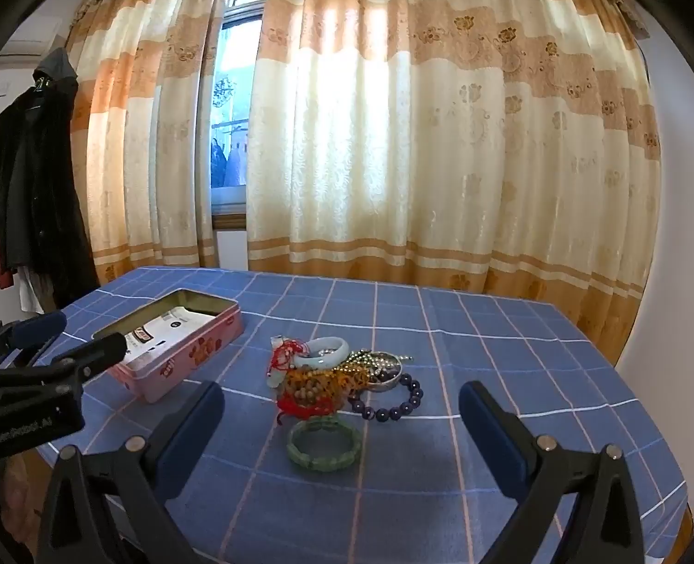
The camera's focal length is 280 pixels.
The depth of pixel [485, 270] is 897 mm.
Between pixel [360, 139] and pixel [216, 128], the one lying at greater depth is pixel [216, 128].
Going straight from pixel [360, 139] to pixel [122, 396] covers 903 mm.
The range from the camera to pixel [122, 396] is 237 mm.
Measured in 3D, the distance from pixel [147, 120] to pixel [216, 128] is 327 mm.
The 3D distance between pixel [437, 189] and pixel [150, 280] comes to 888 mm.
